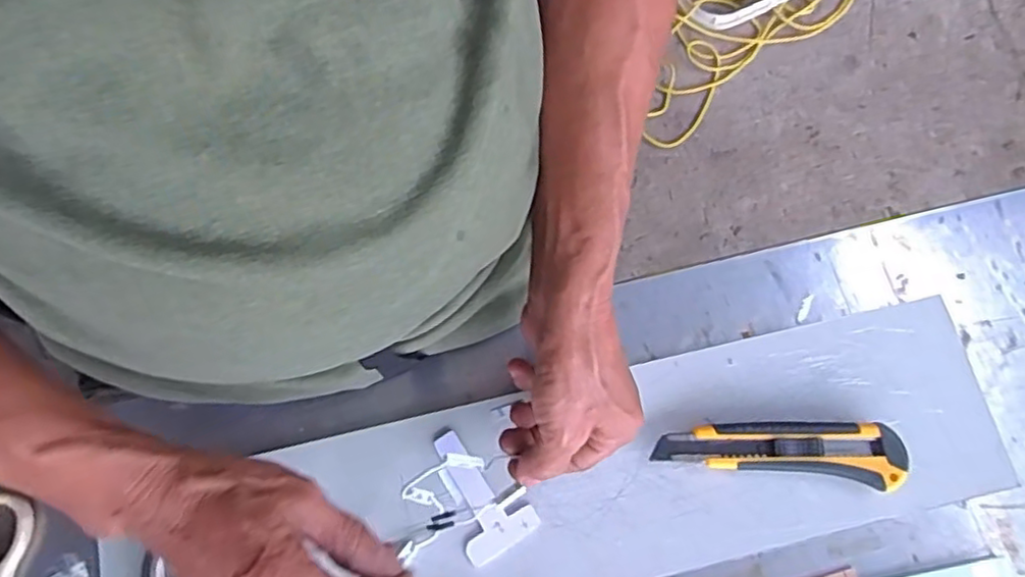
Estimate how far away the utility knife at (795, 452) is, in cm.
44.8
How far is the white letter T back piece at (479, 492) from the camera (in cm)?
44.7
